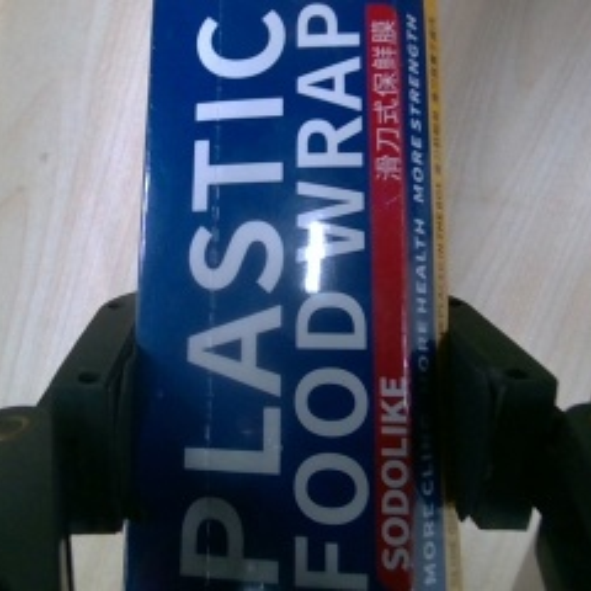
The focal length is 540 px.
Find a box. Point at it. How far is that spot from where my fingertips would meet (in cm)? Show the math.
Where the fingertips would meet: pixel (274, 331), depth: about 11.4 cm
Box: pixel (291, 284), depth: about 7.6 cm
Ahead = object depth - fingertip depth = 7.6 - 11.4 = -3.8 cm
Right of the fingertips: about -0.1 cm
Down from the fingertips: about -0.9 cm
Distance = sqrt(ahead^2 + right^2 + down^2) = sqrt((-3.8)^2 + (-0.1)^2 + (-0.9)^2) = 3.9 cm
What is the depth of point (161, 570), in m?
0.075
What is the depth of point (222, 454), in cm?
7.5
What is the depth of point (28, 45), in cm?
19.4
